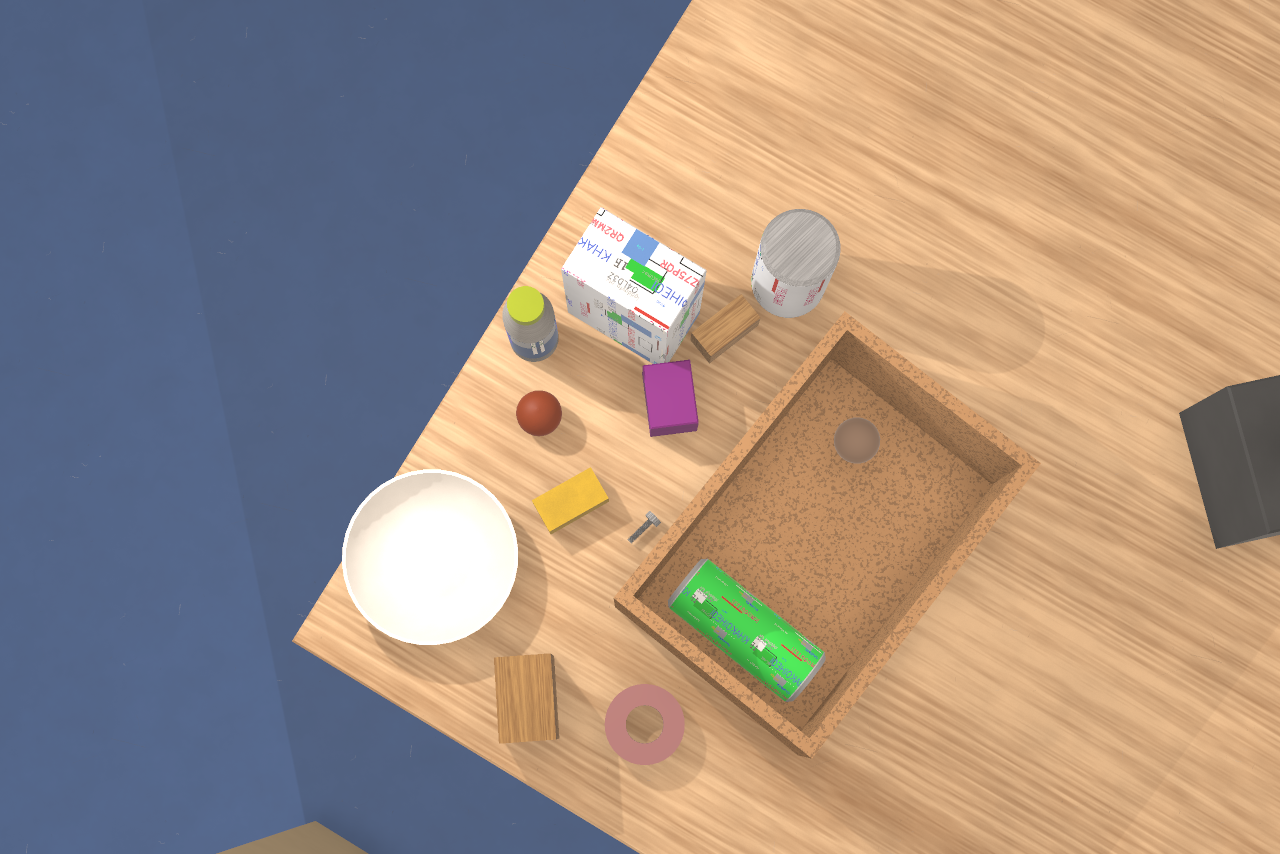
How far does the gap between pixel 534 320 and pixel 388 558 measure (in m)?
0.255

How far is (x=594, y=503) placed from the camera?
1.492 metres

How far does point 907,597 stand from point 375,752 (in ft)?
3.583

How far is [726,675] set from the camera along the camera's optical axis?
137.4 centimetres

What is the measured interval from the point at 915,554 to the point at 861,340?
21.0cm

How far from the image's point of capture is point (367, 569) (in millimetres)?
1492

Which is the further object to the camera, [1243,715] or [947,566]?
[1243,715]

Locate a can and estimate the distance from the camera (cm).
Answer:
[795,262], 142.7 cm

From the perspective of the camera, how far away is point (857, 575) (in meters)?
1.504

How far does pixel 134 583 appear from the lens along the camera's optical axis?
238.5 centimetres

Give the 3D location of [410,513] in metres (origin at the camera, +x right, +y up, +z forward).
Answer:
(-0.199, -0.075, 1.508)

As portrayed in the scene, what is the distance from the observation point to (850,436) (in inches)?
58.49

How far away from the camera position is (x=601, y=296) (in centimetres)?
140.1

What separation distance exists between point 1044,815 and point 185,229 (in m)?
1.525

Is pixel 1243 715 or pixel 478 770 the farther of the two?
pixel 478 770

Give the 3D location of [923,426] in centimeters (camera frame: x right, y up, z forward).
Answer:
(24.6, 0.0, 151.2)

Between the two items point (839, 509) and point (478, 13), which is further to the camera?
point (478, 13)

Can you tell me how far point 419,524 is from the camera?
150.9 centimetres
